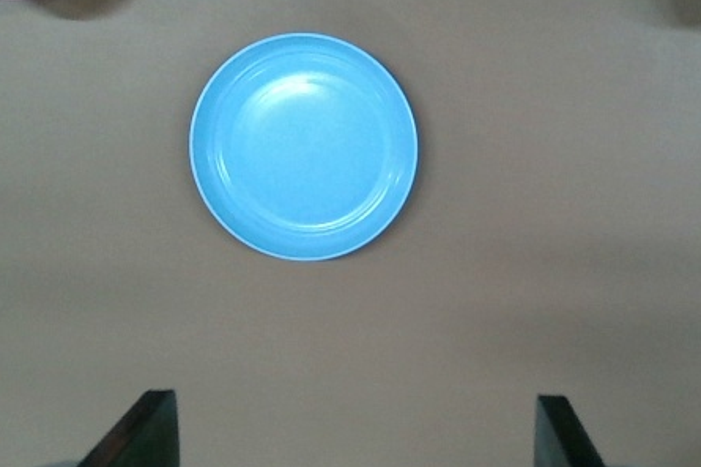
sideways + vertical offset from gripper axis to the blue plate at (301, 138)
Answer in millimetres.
Go 75 millimetres left and 59 millimetres up.
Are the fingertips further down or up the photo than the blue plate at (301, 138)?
In the photo, the fingertips appear further down.
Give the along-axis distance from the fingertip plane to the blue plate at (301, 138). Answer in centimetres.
39.1 centimetres along the approach axis.
